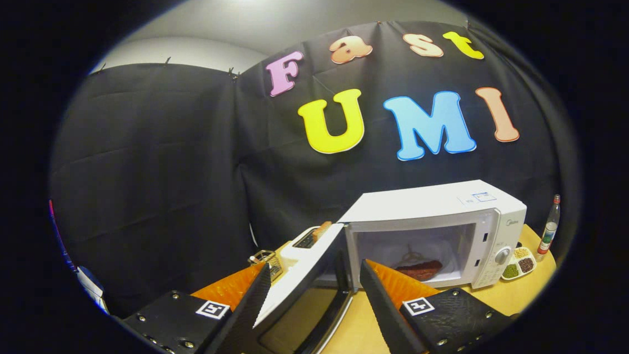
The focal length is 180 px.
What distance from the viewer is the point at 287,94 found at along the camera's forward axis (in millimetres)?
881

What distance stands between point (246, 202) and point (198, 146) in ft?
1.506

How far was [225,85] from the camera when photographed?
95.1 centimetres

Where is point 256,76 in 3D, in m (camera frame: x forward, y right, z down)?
(0.946, -0.362, -0.736)

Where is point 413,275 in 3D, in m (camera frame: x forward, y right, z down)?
(0.317, 0.232, 0.257)

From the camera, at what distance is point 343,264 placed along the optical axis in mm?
315

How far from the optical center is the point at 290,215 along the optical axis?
2.982 feet

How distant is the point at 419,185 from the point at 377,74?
590mm

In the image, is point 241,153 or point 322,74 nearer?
point 322,74

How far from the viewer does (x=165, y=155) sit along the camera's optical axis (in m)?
0.651

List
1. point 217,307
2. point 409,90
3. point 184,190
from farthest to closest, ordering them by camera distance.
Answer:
point 184,190, point 409,90, point 217,307

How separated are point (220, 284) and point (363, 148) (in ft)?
2.415

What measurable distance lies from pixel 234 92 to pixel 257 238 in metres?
1.104

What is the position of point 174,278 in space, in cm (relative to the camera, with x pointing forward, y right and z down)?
(54.3, -68.9, 53.6)

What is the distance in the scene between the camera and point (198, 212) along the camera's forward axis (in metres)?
0.756

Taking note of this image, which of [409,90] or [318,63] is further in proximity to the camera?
[318,63]

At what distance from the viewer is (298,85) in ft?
2.787

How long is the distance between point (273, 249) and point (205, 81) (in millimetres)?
1274

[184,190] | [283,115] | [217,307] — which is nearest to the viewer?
[217,307]

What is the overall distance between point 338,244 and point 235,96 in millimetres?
1171

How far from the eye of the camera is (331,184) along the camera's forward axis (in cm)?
81.5

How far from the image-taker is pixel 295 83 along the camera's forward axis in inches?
33.72
